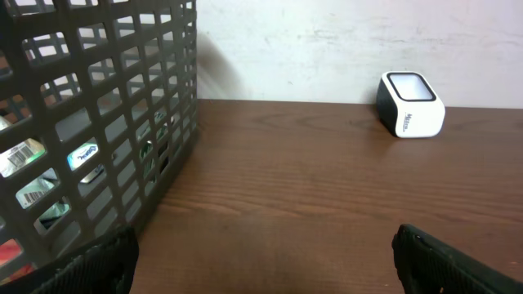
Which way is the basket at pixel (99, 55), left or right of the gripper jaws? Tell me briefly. Left, as far as I can tell.
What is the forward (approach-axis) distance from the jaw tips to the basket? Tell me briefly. About 11.2 cm, forward only.
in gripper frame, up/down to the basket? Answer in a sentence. Nudge it 5.0 cm up.
